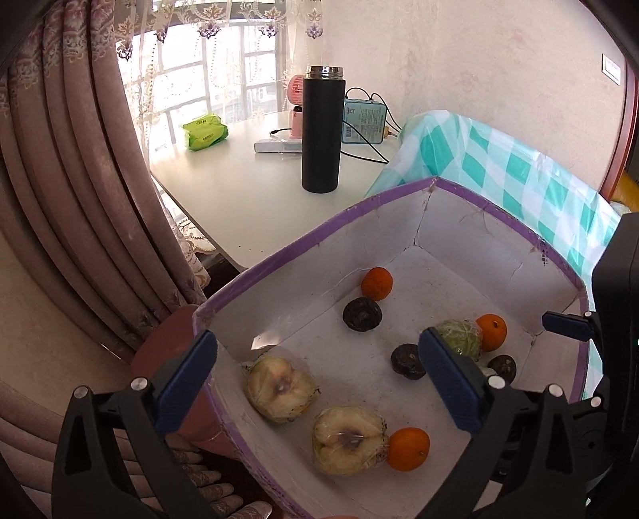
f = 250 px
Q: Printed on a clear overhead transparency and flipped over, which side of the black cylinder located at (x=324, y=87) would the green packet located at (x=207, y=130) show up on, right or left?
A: right
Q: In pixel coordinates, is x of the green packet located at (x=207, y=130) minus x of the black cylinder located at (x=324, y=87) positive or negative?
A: negative
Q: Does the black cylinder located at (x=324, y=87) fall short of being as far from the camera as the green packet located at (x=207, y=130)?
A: yes
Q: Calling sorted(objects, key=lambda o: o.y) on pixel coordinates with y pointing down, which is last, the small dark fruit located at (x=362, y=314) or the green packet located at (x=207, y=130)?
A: the small dark fruit
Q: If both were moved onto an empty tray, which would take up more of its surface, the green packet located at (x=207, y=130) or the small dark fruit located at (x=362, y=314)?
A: the green packet
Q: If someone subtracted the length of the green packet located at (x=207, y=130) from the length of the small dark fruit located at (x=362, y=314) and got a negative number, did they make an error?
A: no
